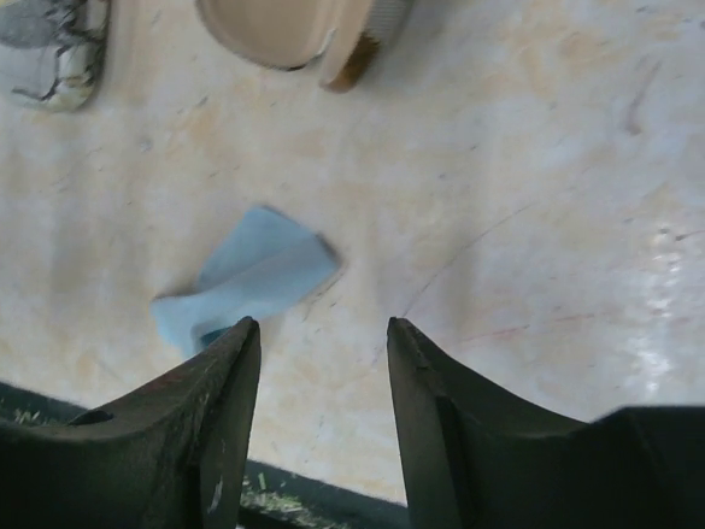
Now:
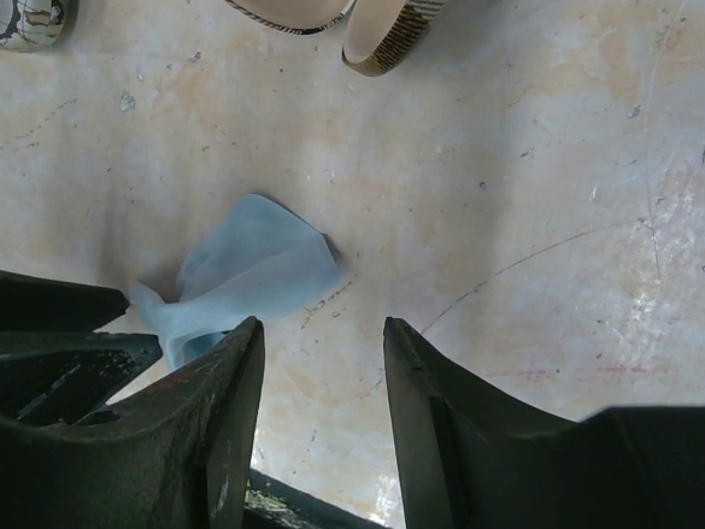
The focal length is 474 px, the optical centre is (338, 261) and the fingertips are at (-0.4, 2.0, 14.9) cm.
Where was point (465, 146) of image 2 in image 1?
[426, 147]
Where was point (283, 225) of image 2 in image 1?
[281, 230]
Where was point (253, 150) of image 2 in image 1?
[253, 171]
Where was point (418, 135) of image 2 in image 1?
[387, 143]
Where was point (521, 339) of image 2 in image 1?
[491, 303]
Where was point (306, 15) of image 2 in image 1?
[291, 56]
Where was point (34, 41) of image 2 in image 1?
[68, 101]
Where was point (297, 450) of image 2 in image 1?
[307, 438]
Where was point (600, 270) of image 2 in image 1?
[547, 234]
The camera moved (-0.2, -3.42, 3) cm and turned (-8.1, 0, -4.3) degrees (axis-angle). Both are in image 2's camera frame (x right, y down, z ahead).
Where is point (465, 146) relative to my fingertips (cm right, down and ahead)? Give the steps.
Match in image 1: (426, 147)
Lens distortion: small
Without the rotation = (426, 147) rotated by (8.1, 0, 4.3) degrees = (441, 81)
Parallax in y = 81 - 146 = -65 px
Pixels from centre = 81 - 261 = -180 px
Depth = (focal length * move down - pixels from centre * move ahead) / parallax = (474 * (-3.42) - (-180) * 3) / (-65) = (-1621.08 - (-540)) / (-65) = -1081.08 / (-65) = 16.6 cm
Right of the camera = (x - centre x) * depth / focal length = (465 - 338) * 16.6 / 474 = 4.4 cm
Down from the camera = (y - centre y) * depth / focal length = (146 - 261) * 16.6 / 474 = -4.0 cm
Offset = (right, down, depth) - fingertips = (4.4, -4.0, 16.6) - (-0.4, 2.0, 14.9) = (4.8, -6.0, 1.7) cm
Would closing now pinch that exact spot? no
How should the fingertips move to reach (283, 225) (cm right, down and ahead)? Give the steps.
Match in image 1: (281, 230)
Lens distortion: small
Without the rotation = (281, 230) rotated by (8.1, 0, 4.3) degrees = (285, 157)
Parallax in y = 157 - 225 = -68 px
Pixels from centre = 157 - 261 = -104 px
Depth = (focal length * move down - pixels from centre * move ahead) / parallax = (474 * (-3.42) - (-104) * 3) / (-68) = (-1621.08 - (-312)) / (-68) = -1309.08 / (-68) = 19.3 cm
Right of the camera = (x - centre x) * depth / focal length = (283 - 338) * 19.3 / 474 = -2.2 cm
Down from the camera = (y - centre y) * depth / focal length = (225 - 261) * 19.3 / 474 = -1.5 cm
Offset = (right, down, depth) - fingertips = (-2.2, -1.5, 19.3) - (-0.4, 2.0, 14.9) = (-1.8, -3.5, 4.4) cm
Would closing now pinch that exact spot? no
